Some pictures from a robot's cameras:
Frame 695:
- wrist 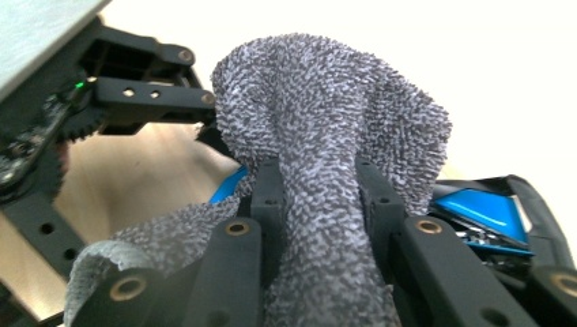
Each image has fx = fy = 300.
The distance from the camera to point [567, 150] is 0.169 m.
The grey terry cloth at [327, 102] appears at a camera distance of 0.086 m.
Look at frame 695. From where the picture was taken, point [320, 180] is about 0.076 m away.
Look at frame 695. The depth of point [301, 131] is 0.085 m.
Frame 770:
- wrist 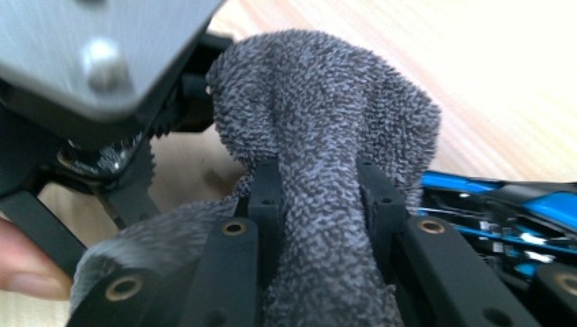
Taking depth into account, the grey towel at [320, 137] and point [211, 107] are 0.061 m apart.
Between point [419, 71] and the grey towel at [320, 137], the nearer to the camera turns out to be the grey towel at [320, 137].
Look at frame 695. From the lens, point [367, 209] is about 0.075 m away.
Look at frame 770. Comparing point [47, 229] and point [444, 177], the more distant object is point [444, 177].
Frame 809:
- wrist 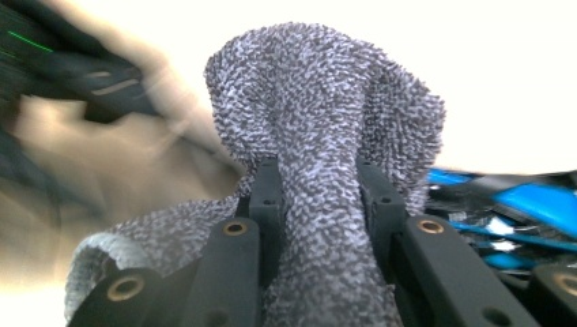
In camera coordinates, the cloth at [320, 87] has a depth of 0.085 m.
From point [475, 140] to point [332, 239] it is 0.144 m.
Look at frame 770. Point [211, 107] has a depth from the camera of 0.125 m.
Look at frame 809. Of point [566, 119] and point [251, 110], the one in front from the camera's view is point [251, 110].
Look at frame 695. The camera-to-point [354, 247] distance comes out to 0.067 m.
